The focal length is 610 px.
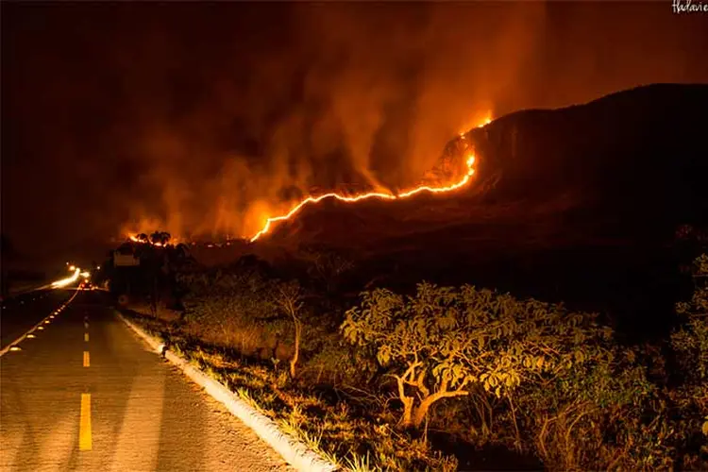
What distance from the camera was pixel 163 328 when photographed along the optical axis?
24734 mm

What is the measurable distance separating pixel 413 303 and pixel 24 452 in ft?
19.5

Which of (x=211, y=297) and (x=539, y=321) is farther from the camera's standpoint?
(x=211, y=297)

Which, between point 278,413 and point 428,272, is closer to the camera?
point 278,413

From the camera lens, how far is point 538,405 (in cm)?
1080

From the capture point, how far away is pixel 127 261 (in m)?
57.6

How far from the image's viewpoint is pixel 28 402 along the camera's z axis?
987 centimetres

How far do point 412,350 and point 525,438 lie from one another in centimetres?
354

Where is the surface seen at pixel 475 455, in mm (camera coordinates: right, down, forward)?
(2257, 4083, 11258)

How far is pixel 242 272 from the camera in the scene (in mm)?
25891

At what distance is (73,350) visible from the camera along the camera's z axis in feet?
57.4

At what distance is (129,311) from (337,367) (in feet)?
79.0

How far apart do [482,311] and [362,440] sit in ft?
9.98

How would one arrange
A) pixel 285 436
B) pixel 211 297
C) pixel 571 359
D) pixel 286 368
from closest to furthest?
pixel 285 436 → pixel 571 359 → pixel 286 368 → pixel 211 297

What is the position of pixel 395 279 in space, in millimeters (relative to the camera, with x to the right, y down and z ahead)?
(3088, 3301, 45500)

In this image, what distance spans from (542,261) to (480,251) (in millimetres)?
14788

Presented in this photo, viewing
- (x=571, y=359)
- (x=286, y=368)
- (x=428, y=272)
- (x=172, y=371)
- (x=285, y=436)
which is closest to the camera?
(x=285, y=436)

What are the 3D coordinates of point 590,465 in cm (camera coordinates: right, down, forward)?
(397, 386, 1017)

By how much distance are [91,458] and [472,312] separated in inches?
224

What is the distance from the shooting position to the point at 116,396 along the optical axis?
10336 mm

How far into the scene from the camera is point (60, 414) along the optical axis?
8.95 meters

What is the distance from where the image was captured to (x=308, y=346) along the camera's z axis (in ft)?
63.4

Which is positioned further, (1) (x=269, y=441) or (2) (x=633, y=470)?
(2) (x=633, y=470)
